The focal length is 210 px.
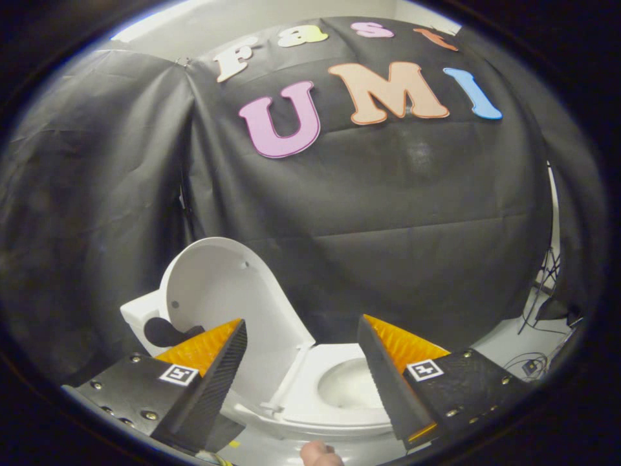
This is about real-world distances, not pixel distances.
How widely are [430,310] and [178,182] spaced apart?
106.7 centimetres

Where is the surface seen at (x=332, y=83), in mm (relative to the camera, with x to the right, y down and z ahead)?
(87, -631, 587)

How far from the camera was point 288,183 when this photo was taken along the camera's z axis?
2.369 feet

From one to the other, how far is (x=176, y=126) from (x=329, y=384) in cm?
110.1

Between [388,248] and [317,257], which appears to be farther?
[317,257]

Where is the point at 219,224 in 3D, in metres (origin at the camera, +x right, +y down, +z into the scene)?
(-0.339, -0.037, 0.742)

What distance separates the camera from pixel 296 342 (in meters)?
0.516

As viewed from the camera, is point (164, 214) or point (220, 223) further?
point (220, 223)

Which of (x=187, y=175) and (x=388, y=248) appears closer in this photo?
(x=388, y=248)

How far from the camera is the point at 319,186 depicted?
69.0cm

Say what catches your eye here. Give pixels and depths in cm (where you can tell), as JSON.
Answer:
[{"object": "pale floor", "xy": [508, 343]}, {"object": "raised toilet lid", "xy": [224, 291], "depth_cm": 38.3}]

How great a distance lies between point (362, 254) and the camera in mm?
667

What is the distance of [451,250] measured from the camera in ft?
1.848

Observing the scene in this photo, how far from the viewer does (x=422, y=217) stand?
59.3 centimetres

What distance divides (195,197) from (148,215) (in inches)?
8.98

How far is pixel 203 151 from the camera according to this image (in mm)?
737

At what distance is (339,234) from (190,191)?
58.8cm

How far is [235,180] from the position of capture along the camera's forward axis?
30.45 inches
